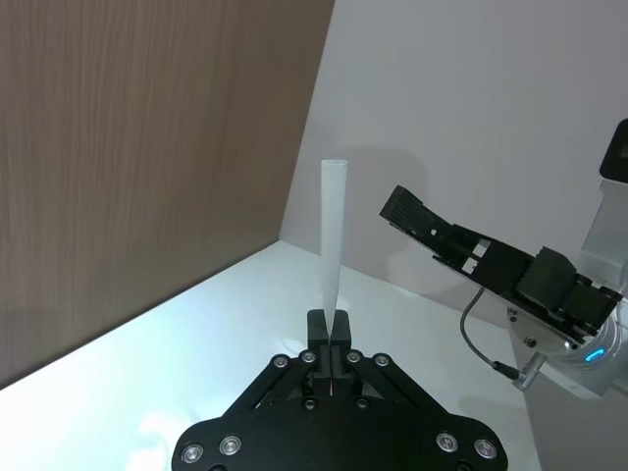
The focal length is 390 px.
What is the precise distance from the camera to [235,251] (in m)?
0.688

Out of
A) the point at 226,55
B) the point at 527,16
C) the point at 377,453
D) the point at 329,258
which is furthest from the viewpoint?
the point at 527,16

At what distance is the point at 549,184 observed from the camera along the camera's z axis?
0.638m

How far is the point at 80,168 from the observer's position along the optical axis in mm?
342

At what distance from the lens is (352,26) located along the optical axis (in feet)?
2.187

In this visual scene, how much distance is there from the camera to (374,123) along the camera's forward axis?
704mm

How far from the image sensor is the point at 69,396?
0.360m

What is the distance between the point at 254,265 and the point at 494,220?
1.442 feet

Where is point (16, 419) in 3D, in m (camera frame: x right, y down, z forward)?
(-0.255, 0.157, 0.329)

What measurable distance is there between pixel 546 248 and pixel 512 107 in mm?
581

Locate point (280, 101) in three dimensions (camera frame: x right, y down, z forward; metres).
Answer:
(-0.053, -0.218, 0.619)

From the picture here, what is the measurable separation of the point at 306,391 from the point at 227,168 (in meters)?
0.453

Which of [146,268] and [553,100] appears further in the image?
[553,100]

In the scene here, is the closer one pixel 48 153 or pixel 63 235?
pixel 48 153

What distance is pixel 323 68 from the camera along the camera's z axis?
706 millimetres

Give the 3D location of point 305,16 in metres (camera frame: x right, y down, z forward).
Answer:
(-0.012, -0.341, 0.591)

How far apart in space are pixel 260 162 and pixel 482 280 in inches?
19.39

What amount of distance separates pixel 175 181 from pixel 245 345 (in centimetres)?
22.5

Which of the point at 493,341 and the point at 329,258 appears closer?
the point at 329,258

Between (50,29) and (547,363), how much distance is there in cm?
45.2

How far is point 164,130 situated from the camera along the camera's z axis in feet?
1.363

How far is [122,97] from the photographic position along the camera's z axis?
352 millimetres

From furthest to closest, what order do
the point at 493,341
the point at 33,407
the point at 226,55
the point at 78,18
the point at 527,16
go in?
the point at 493,341
the point at 527,16
the point at 226,55
the point at 33,407
the point at 78,18
